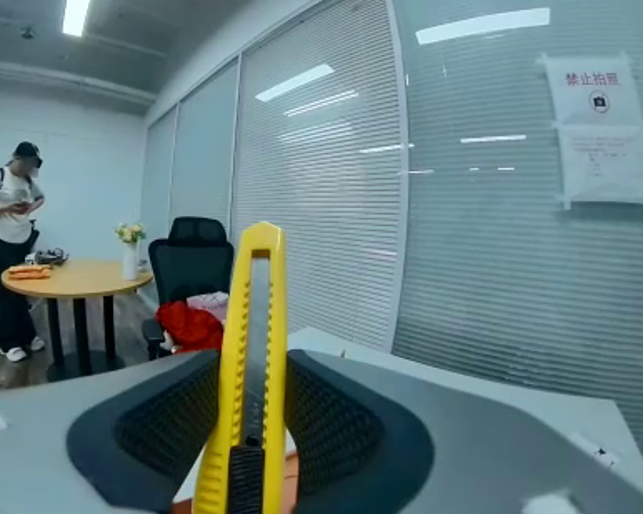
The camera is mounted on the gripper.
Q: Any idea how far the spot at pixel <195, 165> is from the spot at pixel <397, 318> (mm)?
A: I get 1788 mm.
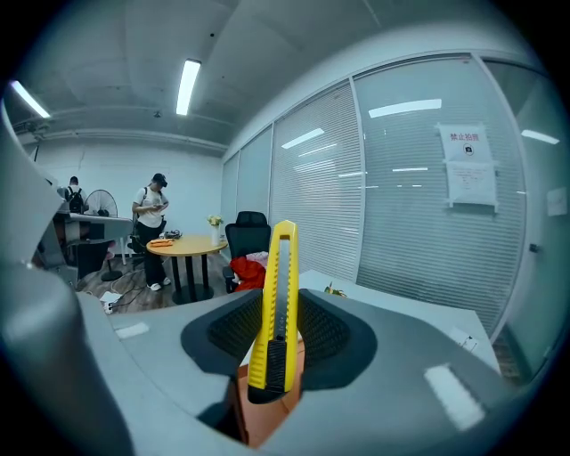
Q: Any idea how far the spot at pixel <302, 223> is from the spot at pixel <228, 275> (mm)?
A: I get 769 mm.
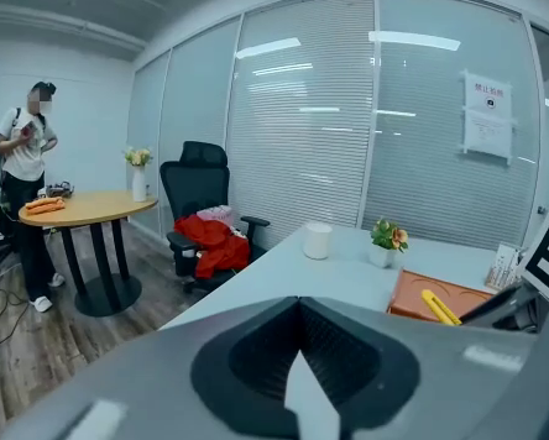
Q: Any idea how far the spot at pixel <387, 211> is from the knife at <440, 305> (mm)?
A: I get 882 mm.
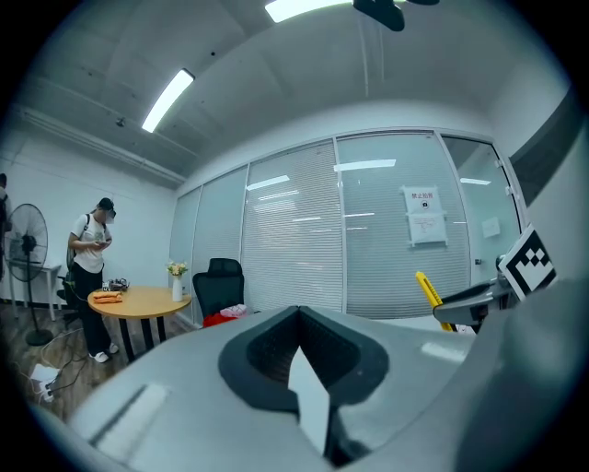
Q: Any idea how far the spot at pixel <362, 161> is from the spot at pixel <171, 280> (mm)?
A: I get 3475 mm.
